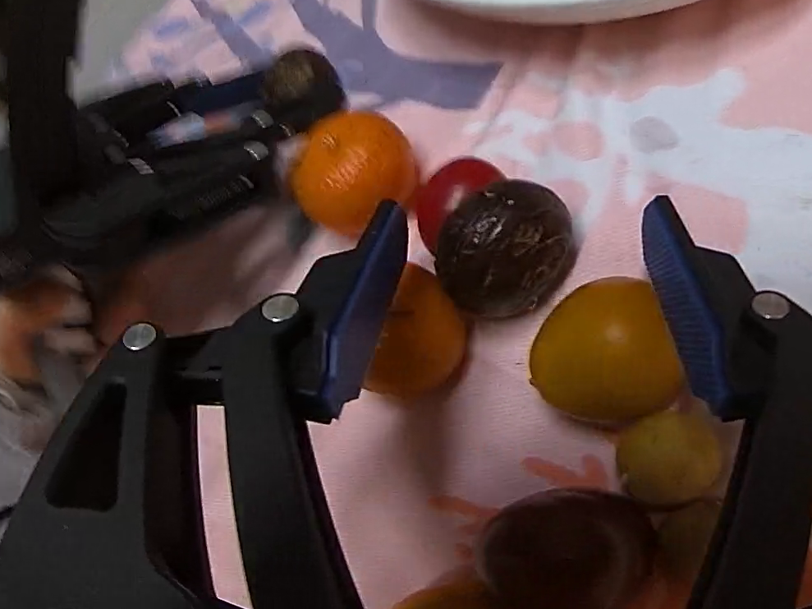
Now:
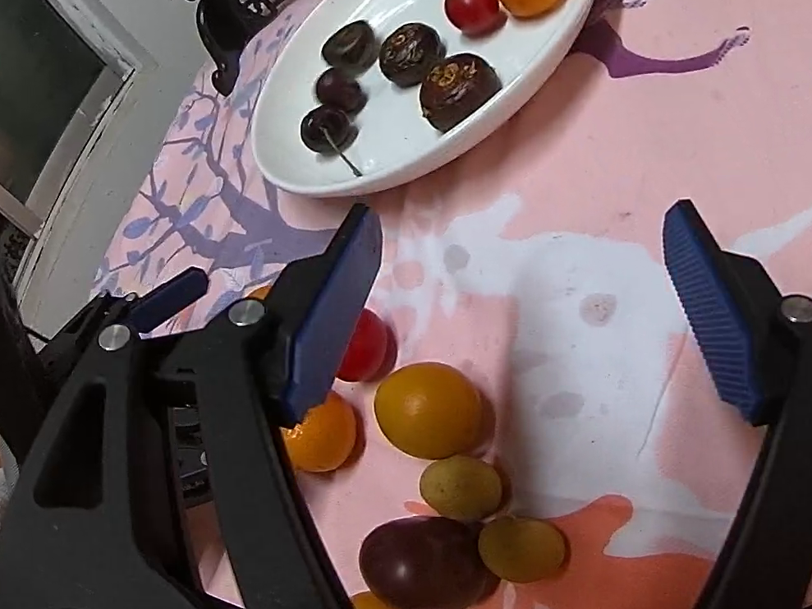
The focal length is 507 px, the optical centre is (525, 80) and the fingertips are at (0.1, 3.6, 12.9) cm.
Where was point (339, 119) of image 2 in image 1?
out of view
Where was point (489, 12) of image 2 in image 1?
out of view
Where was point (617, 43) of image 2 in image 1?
out of view
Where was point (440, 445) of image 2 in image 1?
[646, 387]
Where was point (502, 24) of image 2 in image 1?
out of view
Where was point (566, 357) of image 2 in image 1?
[799, 286]
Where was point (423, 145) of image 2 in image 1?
out of view
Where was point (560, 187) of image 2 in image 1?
[795, 79]
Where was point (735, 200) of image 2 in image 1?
out of view
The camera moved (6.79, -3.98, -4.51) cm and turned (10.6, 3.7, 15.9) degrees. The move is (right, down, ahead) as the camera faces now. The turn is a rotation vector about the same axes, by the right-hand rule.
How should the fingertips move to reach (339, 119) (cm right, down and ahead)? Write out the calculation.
In image 1: out of view, so can't triangulate
Depth by eye ≈ 27.5 cm
Right of the camera ≈ -10.6 cm
Down from the camera ≈ 2.2 cm
From the fingertips = (right, down, depth) - fingertips = (-10.6, 2.2, 27.5) - (0.1, 3.6, 12.9) = (-10.7, -1.4, 14.6) cm
Between the fingers? no
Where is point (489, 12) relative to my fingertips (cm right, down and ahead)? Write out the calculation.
In image 1: out of view, so can't triangulate
Depth by eye ≈ 28.0 cm
Right of the camera = (x - centre x) × depth / focal length = (489 - 525) × 28.0 / 507 = -2.0 cm
Down from the camera = (y - centre y) × depth / focal length = (12 - 80) × 28.0 / 507 = -3.8 cm
From the fingertips = (right, down, depth) - fingertips = (-2.0, -3.8, 28.0) - (0.1, 3.6, 12.9) = (-2.1, -7.4, 15.1) cm
Between the fingers? no
